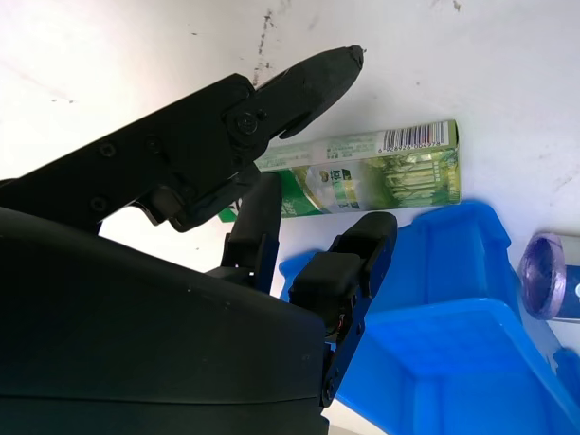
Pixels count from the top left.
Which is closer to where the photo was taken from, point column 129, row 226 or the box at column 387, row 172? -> the box at column 387, row 172
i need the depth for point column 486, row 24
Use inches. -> approx. 6in
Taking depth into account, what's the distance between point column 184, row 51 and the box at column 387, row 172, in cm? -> approx. 12cm
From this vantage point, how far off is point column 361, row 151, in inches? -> approx. 7in
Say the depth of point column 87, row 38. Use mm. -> approx. 200mm
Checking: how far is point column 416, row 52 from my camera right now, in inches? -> approx. 6in
